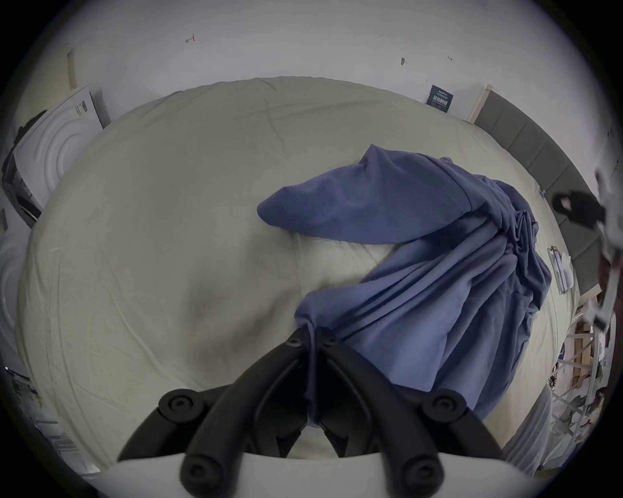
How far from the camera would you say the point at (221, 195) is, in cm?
approx. 15.7 cm
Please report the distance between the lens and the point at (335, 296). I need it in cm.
approx. 12.1 cm
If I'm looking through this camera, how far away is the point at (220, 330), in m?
approx. 0.106 m
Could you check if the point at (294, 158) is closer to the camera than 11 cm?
no
